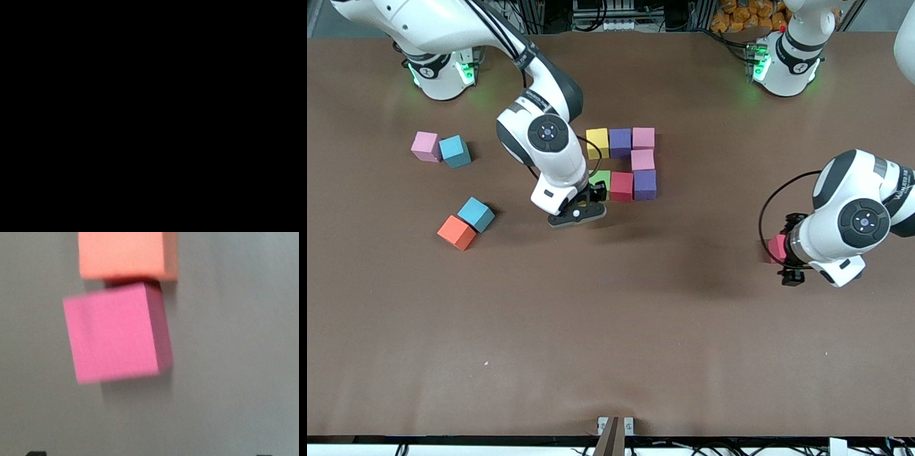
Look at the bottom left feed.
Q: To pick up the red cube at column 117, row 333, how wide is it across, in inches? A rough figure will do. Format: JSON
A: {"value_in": 3}
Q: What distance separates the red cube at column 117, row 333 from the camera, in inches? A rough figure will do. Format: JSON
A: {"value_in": 10}
